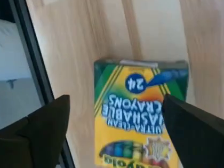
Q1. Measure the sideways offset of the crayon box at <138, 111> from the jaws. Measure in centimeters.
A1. 1.8 cm to the right

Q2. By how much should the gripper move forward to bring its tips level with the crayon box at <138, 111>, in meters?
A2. 0.015 m

